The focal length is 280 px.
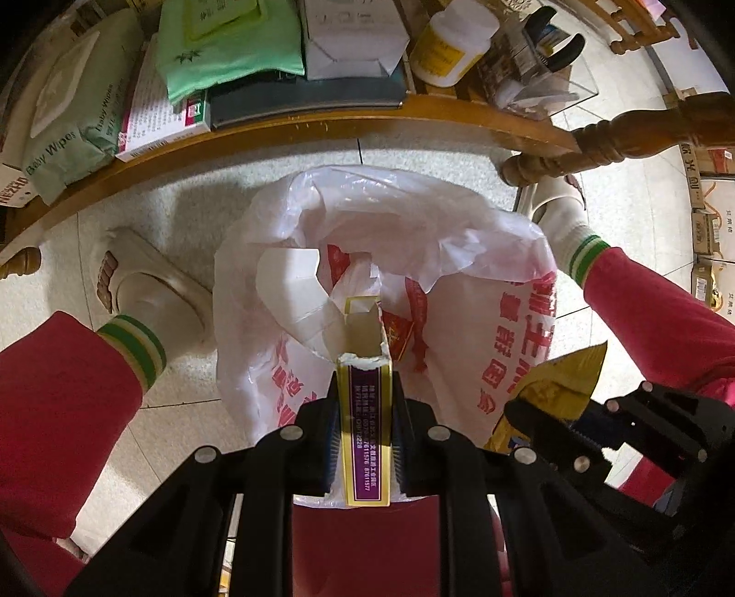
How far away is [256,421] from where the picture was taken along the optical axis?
156mm

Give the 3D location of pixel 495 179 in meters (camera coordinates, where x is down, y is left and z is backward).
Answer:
(-0.213, -0.215, -0.395)

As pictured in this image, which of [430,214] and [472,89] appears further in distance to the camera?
[472,89]

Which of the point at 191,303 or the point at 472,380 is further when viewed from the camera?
the point at 191,303

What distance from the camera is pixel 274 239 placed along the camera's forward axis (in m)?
0.15

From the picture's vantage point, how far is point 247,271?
141mm

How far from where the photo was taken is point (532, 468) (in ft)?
0.19

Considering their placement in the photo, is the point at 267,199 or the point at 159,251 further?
the point at 159,251

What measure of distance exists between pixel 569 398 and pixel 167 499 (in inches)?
5.37

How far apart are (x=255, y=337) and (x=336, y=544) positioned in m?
0.22

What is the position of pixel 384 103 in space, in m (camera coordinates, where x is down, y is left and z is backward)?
(-0.156, -0.014, -0.173)

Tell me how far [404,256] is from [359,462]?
0.20m

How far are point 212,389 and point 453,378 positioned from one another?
341mm

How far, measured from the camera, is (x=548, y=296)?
0.608 ft

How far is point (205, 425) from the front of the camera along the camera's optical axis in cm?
37.2

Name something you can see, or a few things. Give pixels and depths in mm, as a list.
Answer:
- open white plastic bag (460,257): 228 mm
- torn cardboard box (365,413): 95 mm

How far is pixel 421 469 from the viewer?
0.222ft

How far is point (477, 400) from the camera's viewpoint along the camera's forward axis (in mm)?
260
